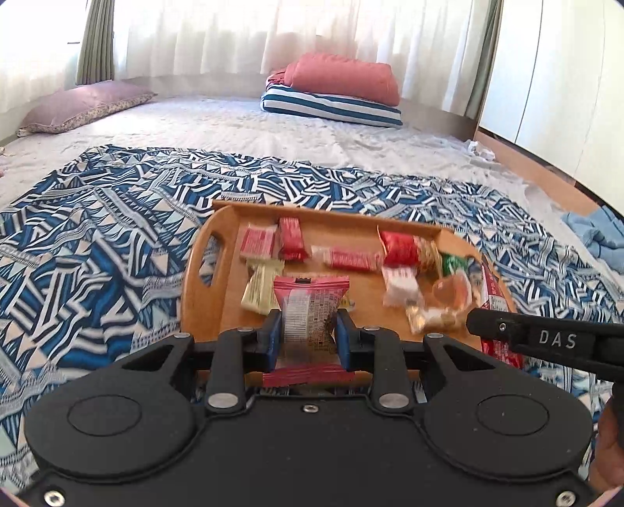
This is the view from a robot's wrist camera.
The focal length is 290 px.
Relative to the camera, the point at (483, 195) sits at a depth of 695 mm.
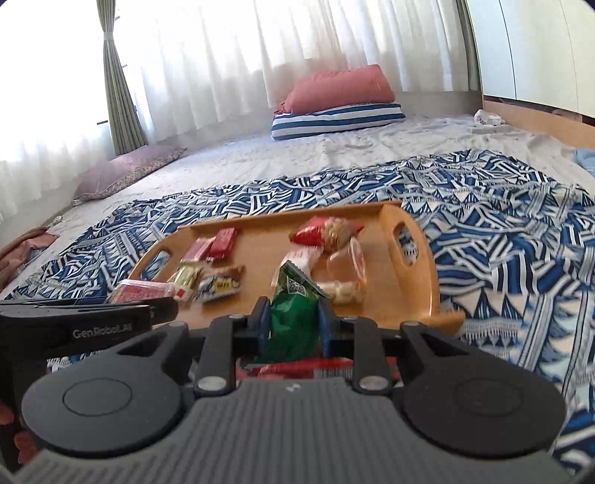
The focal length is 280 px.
Relative to the camera, the point at (404, 285) sits at a depth of 264 mm.
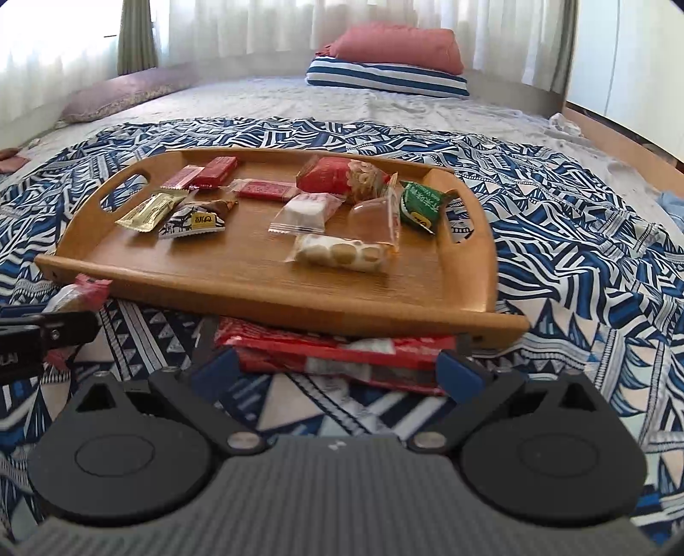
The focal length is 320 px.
Relative to the camera, the point at (201, 317) sits at a depth of 187 mm.
